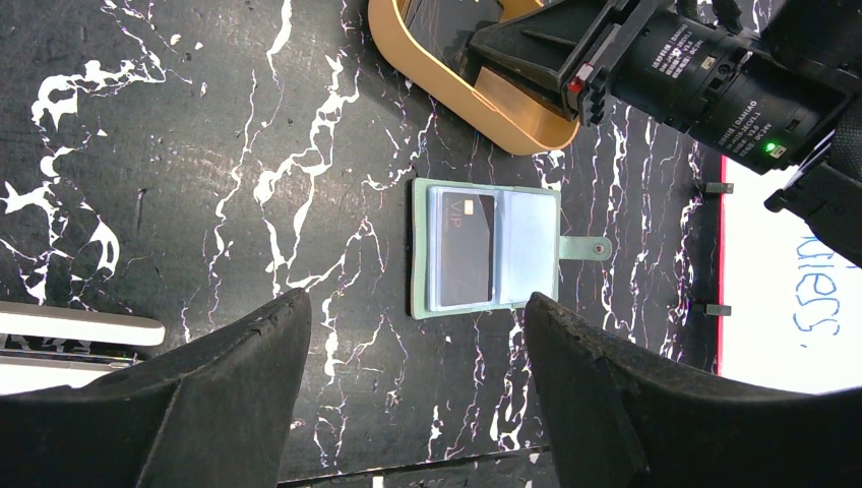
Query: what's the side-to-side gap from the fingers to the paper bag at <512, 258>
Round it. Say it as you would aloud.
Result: Not in frame
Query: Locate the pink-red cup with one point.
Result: Can't see any pink-red cup
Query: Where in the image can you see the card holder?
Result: <482, 249>
